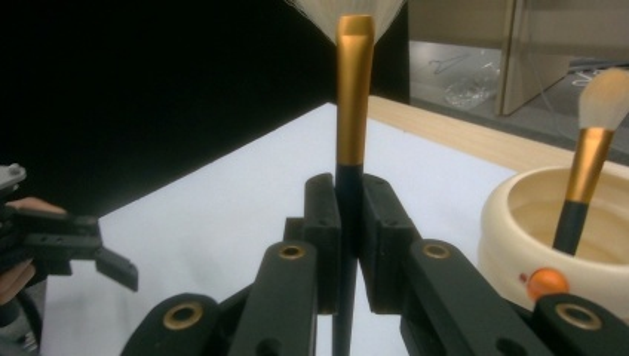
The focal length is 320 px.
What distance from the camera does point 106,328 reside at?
1.027 ft

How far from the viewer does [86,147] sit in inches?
24.11

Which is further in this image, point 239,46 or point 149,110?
point 239,46

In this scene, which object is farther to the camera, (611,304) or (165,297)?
(165,297)

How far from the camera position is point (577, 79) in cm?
171.1

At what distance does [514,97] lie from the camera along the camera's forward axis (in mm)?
1548

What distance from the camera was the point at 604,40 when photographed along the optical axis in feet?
3.827

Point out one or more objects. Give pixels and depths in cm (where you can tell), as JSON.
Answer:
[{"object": "small orange bead", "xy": [551, 284], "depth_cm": 15.8}, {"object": "bowl", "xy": [521, 223]}]

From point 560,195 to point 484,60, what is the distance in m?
2.292

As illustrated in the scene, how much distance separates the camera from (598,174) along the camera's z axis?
193 millimetres

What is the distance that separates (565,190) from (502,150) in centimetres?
22.3

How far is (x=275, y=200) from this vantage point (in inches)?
16.28

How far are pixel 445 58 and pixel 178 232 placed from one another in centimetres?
240.7

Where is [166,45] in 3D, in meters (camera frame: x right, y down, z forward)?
(-0.306, -0.280, 0.669)

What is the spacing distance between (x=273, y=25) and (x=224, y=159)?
48.7 centimetres

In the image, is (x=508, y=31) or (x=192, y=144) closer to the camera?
(x=192, y=144)

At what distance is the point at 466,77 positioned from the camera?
2007 millimetres

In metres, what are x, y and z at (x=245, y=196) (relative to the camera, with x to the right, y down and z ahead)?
(-0.092, 0.023, 0.435)
